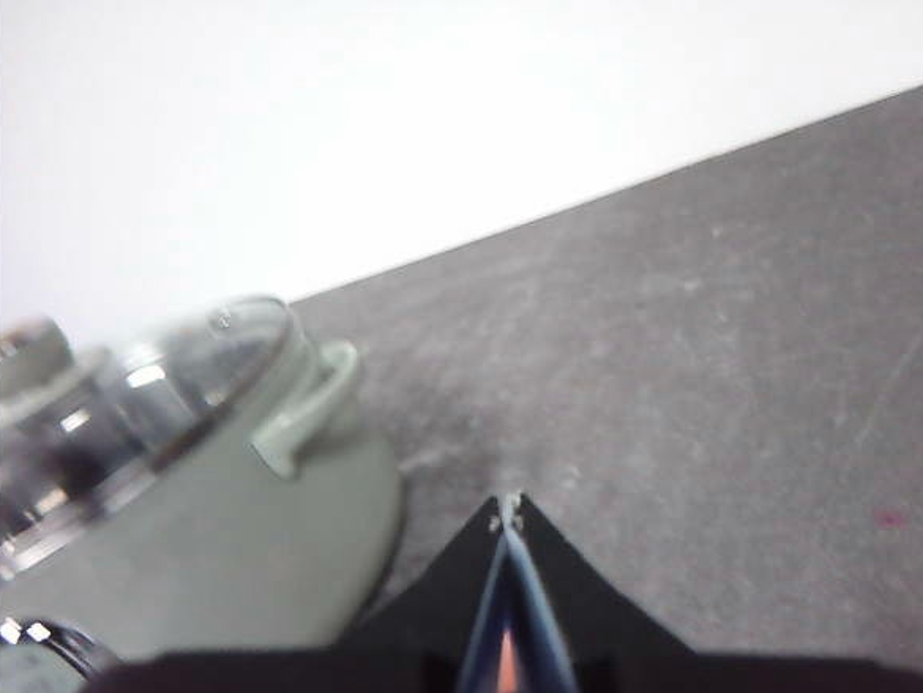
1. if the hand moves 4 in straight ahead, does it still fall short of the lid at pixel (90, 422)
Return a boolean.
true
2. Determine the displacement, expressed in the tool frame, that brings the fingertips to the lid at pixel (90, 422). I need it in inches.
Move 8.3 in to the left, 3.2 in down and 8.5 in forward.
